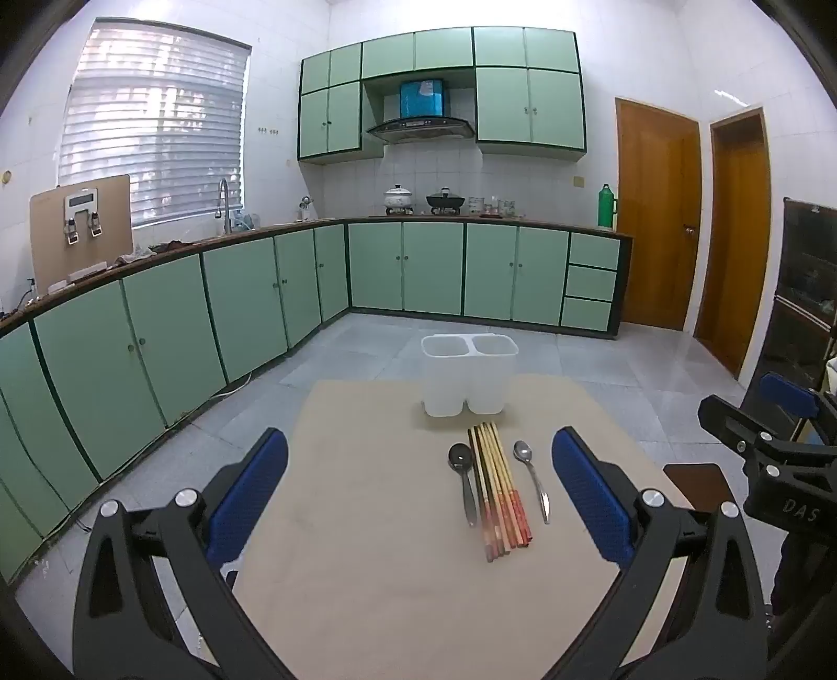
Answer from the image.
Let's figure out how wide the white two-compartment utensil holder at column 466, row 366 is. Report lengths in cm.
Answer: That'd be about 14.7 cm.
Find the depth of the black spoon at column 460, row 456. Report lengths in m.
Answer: I'd say 0.423 m.
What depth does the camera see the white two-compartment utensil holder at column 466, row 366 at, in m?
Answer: Somewhere near 0.493 m.
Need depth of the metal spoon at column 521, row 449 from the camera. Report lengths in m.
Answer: It's about 0.443 m away.
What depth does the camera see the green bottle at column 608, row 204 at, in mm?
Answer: Roughly 1924 mm.
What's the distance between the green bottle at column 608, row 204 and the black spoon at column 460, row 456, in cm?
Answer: About 232.4 cm apart.
